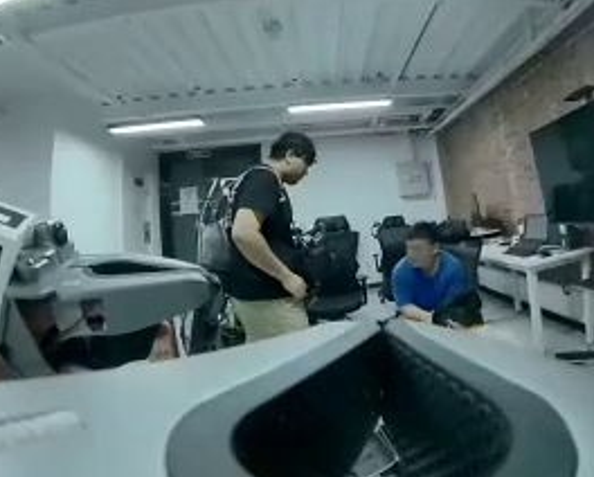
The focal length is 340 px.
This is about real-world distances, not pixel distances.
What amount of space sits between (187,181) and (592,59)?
540.9 centimetres

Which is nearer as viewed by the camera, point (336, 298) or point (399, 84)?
point (336, 298)

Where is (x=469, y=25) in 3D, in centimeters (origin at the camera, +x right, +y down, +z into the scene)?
(150.2, -189.5, 238.4)

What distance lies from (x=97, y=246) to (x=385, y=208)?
3.861 metres

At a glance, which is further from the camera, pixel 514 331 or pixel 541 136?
pixel 514 331

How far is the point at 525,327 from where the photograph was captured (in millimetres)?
2709

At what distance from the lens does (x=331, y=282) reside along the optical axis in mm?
3198

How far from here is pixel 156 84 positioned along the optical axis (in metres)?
3.580

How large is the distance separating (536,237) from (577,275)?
0.469 m

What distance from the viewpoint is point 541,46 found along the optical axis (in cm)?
192.8

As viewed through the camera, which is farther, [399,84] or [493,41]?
[399,84]

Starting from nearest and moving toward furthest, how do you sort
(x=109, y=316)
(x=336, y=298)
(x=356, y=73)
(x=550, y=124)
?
1. (x=109, y=316)
2. (x=550, y=124)
3. (x=336, y=298)
4. (x=356, y=73)

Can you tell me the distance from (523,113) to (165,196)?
5.191 meters

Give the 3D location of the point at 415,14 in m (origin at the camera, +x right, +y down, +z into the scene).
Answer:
(0.904, -1.811, 2.247)

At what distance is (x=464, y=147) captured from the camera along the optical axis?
3956 mm

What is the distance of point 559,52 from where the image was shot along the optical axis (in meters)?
1.819

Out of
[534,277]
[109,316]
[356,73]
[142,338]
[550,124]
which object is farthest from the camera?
[356,73]

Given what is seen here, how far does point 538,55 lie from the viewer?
6.788 feet

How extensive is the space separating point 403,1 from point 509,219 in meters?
2.459

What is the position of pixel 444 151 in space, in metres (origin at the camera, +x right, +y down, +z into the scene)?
(2.095, -1.202, 4.440)

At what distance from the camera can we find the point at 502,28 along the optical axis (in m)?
2.350

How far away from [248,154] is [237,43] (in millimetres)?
2529

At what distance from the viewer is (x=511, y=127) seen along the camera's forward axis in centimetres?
276.0
